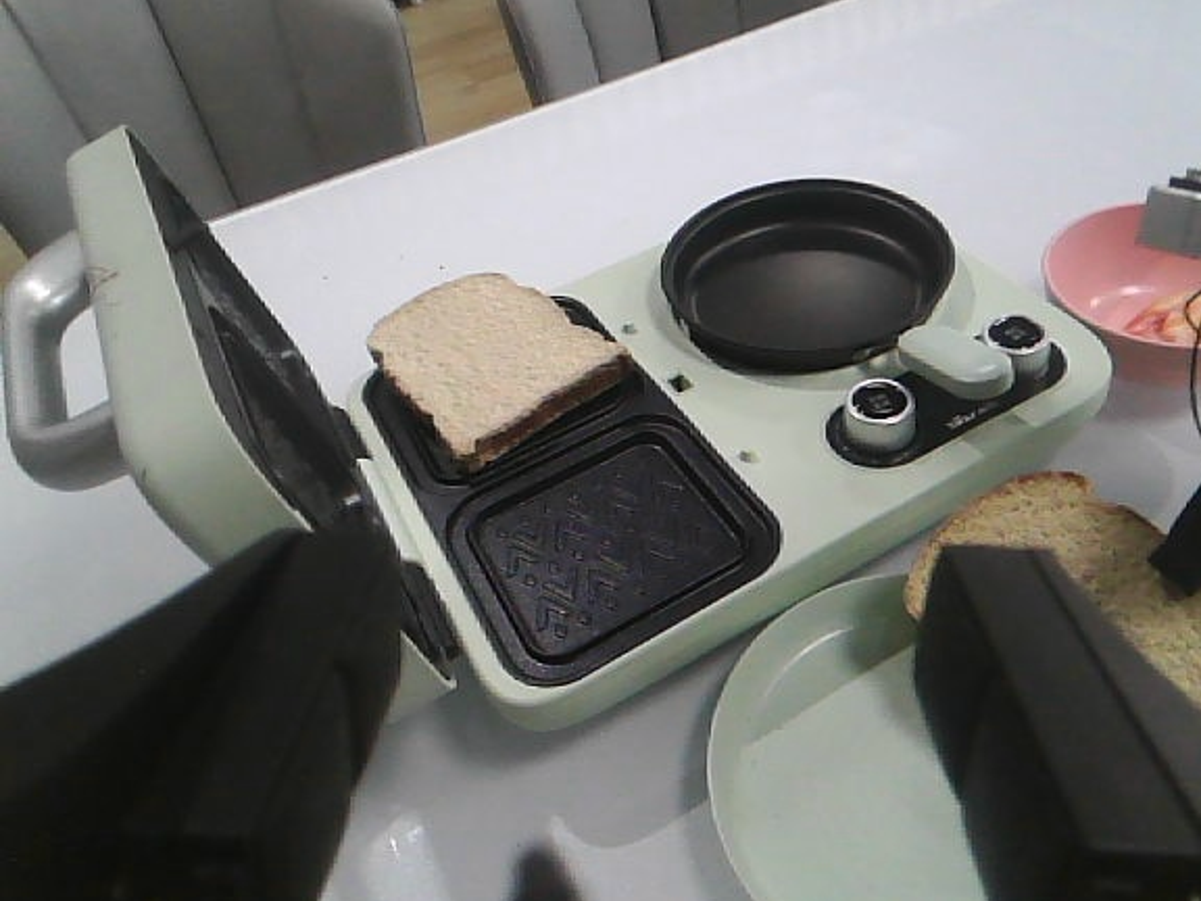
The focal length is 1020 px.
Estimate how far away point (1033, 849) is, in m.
0.081
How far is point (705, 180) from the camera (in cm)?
80.7
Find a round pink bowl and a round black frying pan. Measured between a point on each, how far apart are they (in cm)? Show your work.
Round pink bowl: at (1106, 278), depth: about 62.1 cm
Round black frying pan: at (799, 274), depth: about 61.3 cm
Offset in the image plane: about 18.5 cm
Depth offset = 62.1 - 61.3 = 0.8 cm
Total distance = sqrt(offset in the image plane^2 + depth offset^2) = sqrt(18.5^2 + 0.8^2) = 18.5 cm
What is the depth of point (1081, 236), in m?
0.610
